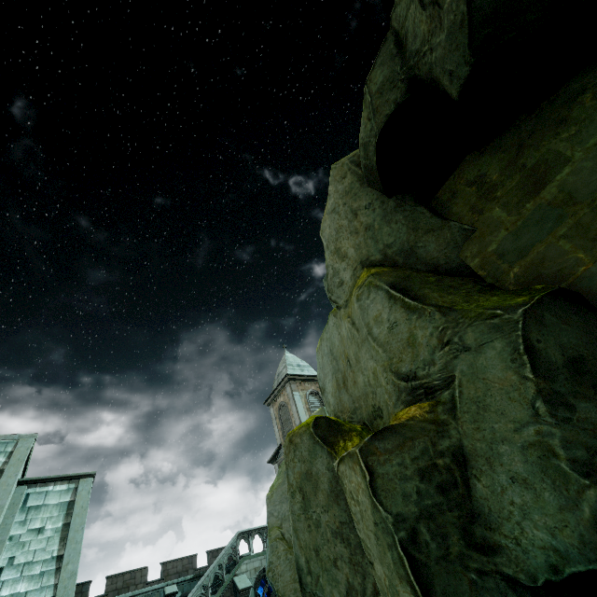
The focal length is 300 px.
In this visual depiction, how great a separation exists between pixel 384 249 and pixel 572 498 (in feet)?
12.6

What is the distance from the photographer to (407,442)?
287cm

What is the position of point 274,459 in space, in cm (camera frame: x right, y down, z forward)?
(-223, 1511, 2803)

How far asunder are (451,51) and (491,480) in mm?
4418

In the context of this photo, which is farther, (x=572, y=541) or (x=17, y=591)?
(x=17, y=591)

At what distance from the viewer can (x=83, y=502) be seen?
54.9 ft

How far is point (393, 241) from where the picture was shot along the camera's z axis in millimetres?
5062

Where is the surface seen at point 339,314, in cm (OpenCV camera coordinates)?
(82, 33, 600)

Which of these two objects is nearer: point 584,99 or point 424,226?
point 584,99

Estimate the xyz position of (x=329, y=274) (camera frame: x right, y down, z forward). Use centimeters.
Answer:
(70, -53, 668)

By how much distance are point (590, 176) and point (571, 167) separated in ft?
0.78

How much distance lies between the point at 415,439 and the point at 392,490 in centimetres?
49

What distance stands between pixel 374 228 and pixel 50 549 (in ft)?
68.7

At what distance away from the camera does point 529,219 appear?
3.57 meters

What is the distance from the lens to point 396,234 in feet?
16.5

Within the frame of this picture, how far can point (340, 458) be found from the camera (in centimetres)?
347

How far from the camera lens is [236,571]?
55.6 feet

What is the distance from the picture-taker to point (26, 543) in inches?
565

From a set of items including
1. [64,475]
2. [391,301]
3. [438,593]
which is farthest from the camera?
[64,475]

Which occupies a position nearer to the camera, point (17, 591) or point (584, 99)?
point (584, 99)

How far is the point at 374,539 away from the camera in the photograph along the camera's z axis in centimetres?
279

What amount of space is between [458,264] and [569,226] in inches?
48.8

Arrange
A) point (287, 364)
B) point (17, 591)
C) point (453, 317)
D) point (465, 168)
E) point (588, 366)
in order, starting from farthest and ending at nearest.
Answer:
point (287, 364) > point (17, 591) > point (465, 168) > point (453, 317) > point (588, 366)
